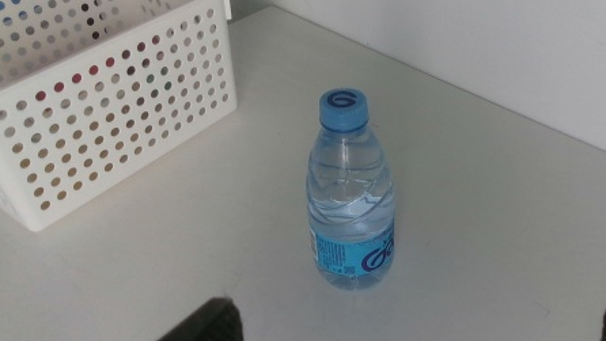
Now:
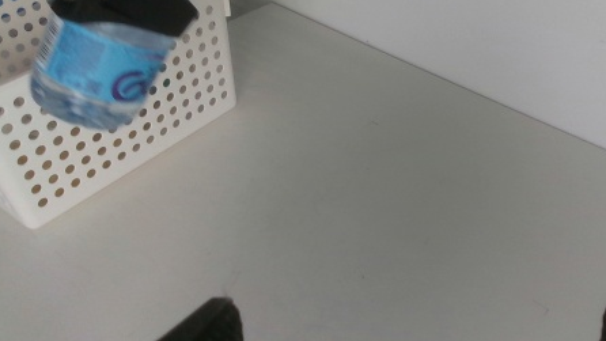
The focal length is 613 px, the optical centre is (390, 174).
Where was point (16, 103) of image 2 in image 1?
[19, 107]
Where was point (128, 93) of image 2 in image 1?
moved
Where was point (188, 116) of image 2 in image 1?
[189, 119]
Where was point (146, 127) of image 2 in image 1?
[147, 129]
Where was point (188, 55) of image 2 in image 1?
[189, 58]
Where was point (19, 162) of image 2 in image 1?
[22, 165]
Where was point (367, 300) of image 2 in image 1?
[368, 302]
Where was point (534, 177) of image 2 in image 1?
[535, 178]
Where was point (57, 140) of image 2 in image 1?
[60, 143]
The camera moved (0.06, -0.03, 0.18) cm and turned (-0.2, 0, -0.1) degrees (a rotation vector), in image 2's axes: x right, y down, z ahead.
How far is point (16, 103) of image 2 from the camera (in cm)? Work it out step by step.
Match in image 1: (19, 107)
Lens distortion: small
Corrected for the turn = (19, 107) rotated by (0.2, 0, 0.1) degrees = (19, 104)
Shift in x = 19 - 16 = 3 px, too small to triangulate
Estimated depth ≈ 46.4 cm
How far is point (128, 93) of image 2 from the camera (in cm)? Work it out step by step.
Match in image 1: it moved, so can't triangulate
Estimated depth ≈ 37.7 cm
